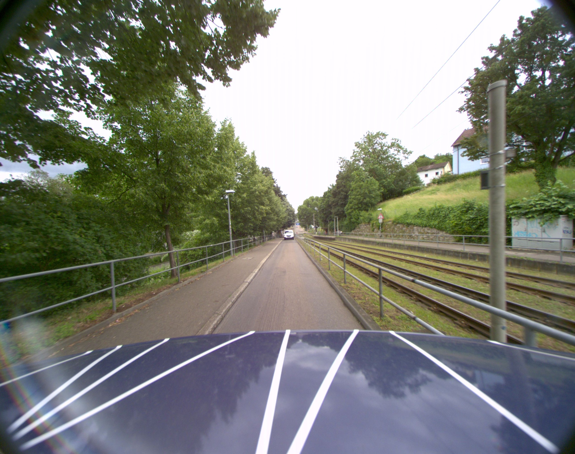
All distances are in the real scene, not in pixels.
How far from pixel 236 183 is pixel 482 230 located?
16.2 metres

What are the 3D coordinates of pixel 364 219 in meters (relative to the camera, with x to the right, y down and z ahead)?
(12.95, -1.68, 34.59)

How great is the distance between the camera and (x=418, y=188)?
40810mm

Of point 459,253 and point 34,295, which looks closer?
point 34,295

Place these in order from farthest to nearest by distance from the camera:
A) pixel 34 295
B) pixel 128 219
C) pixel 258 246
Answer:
pixel 258 246 → pixel 128 219 → pixel 34 295

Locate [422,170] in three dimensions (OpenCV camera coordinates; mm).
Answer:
(38687, -17056, 58294)

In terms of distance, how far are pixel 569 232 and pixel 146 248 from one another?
1676 cm

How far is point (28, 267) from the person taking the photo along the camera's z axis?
3.09 meters

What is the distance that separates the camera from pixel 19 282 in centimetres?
372

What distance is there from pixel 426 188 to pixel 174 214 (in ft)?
128

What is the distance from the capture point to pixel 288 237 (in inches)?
1413

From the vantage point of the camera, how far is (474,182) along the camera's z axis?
25.9m

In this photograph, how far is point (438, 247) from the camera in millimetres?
13062

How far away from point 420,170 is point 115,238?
232 ft

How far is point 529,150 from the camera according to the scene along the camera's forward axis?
15.4 m

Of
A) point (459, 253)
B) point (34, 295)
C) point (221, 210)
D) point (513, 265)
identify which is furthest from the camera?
point (221, 210)

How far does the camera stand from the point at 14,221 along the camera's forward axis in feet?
11.2

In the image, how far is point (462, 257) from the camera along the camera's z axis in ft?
36.5

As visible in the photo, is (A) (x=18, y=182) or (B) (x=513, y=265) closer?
(B) (x=513, y=265)

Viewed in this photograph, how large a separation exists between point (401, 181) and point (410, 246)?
35509mm

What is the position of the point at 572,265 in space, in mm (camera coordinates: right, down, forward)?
(9473, 1213, 6738)

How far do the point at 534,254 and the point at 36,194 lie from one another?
1665 centimetres

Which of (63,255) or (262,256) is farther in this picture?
(262,256)
